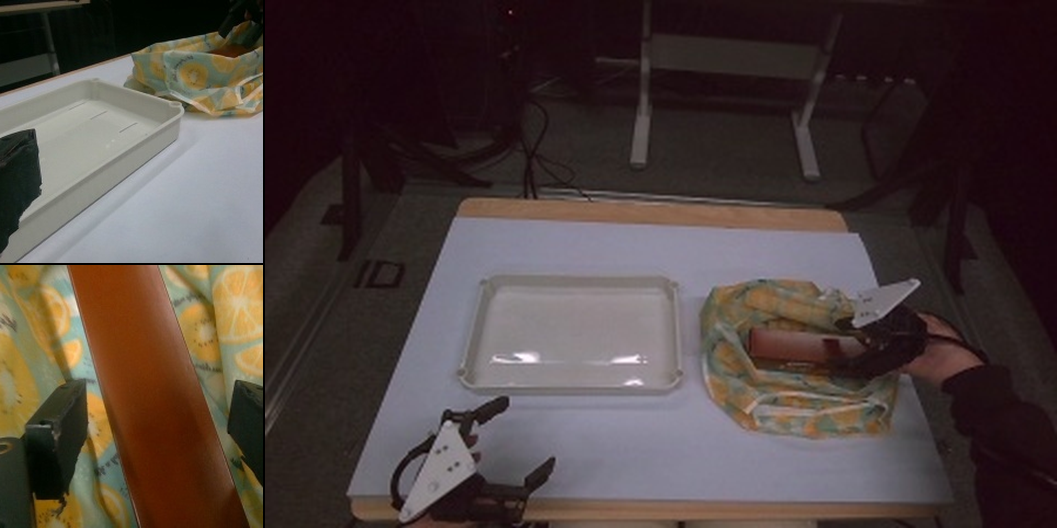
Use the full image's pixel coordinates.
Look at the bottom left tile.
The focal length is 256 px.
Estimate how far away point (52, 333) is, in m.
0.181
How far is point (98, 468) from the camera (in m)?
0.166
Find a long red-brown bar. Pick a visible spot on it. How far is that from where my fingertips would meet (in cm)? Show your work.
Where the fingertips would meet: pixel (153, 402), depth ≈ 11.2 cm
Long red-brown bar: pixel (149, 392), depth ≈ 11.2 cm
Ahead = object depth - fingertip depth = 11.2 - 11.2 = 0.0 cm
Right of the fingertips ≈ -0.2 cm
Down from the fingertips ≈ -0.4 cm
Straight-line distance = sqrt(ahead^2 + right^2 + down^2) = sqrt(0.0^2 + (-0.2)^2 + (-0.4)^2) = 0.4 cm
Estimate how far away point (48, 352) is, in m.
0.165
